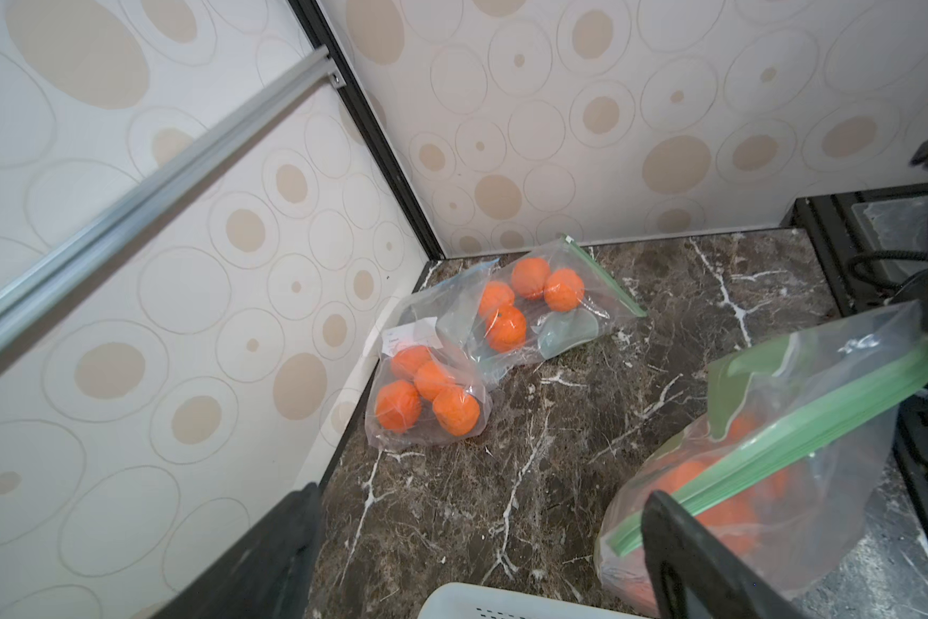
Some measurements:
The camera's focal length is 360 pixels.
Which side, right or left, should the arm veer to deliberately nudge the green zip strip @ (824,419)? Right.
Which side of centre, right or left, is the only one the green zip strip is present in? Right.
